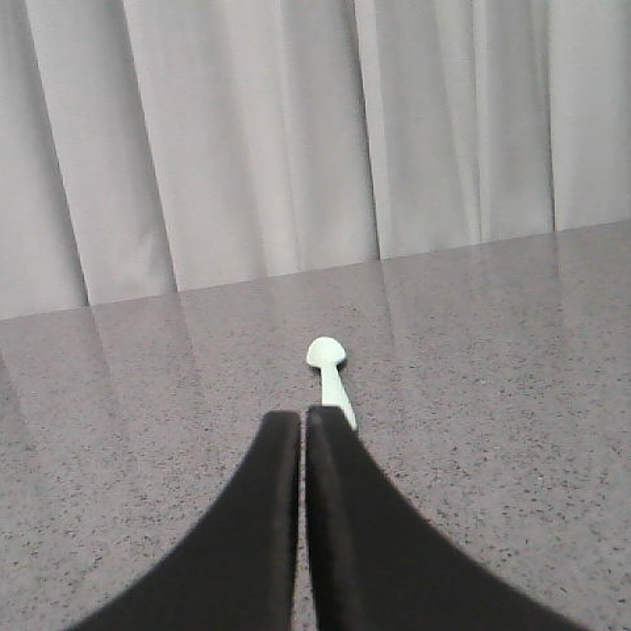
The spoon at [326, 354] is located 0.41 m from the end effector's fingertips.
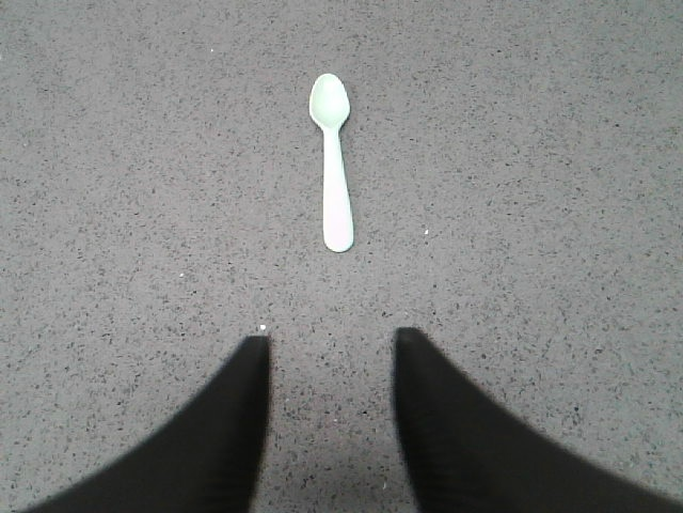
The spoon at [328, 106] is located 0.33 m from the end effector's fingertips.
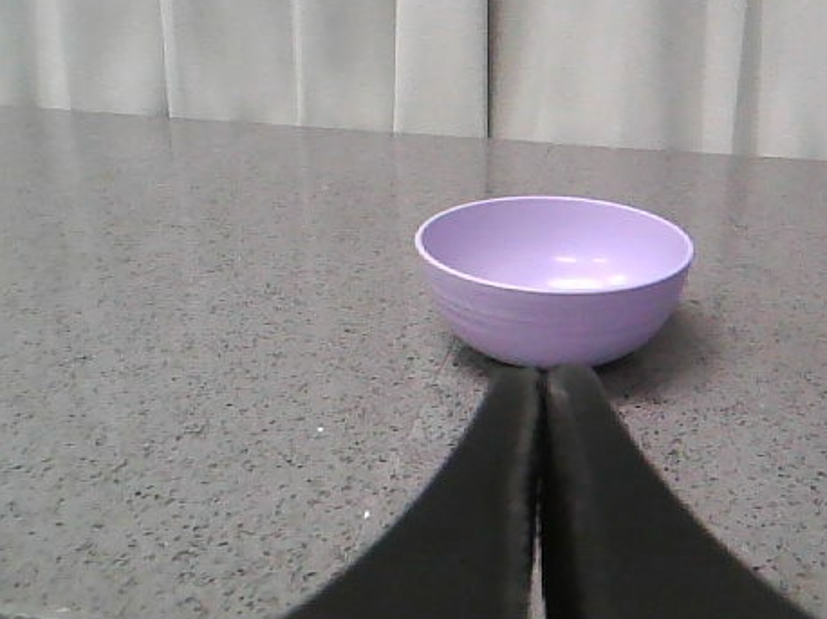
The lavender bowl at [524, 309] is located 0.25 m from the end effector's fingertips.
